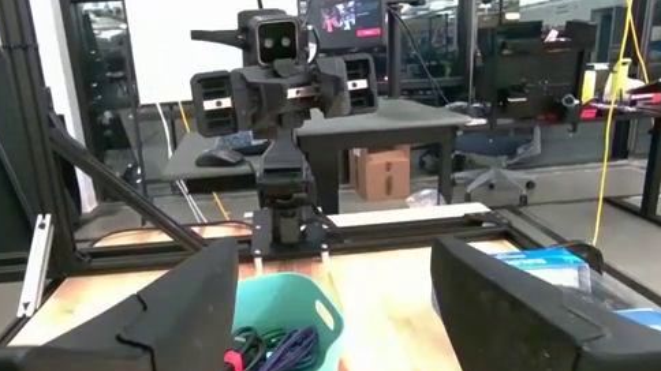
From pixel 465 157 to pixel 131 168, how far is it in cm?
270.7

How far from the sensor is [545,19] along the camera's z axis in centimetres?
363.8

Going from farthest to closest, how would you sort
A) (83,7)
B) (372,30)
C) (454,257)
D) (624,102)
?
(83,7) > (624,102) > (372,30) > (454,257)

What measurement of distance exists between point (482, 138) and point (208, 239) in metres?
2.943

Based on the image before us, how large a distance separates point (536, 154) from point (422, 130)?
2751mm

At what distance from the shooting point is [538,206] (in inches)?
126.30

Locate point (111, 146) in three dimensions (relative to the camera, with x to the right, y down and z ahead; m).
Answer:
(-1.833, -0.325, 3.530)

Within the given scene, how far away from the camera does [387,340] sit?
505 millimetres

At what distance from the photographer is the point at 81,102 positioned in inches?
134.25

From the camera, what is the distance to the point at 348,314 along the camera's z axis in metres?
0.555

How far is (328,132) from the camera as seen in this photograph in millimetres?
1057

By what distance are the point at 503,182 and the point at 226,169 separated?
2938mm

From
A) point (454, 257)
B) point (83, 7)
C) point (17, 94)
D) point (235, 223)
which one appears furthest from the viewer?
point (83, 7)

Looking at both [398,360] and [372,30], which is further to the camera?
[372,30]

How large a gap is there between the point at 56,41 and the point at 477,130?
9.990 feet

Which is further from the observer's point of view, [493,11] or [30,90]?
[493,11]

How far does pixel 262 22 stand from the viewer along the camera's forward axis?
44.0 centimetres

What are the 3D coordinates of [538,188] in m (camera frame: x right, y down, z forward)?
(1.587, 0.024, 3.490)

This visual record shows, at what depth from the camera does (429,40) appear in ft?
11.693

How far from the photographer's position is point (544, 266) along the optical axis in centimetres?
52.6

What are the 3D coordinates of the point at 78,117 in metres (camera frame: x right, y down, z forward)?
(-2.039, -0.546, 3.383)

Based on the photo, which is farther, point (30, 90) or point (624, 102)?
point (624, 102)

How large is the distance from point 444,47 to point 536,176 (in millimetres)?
1276
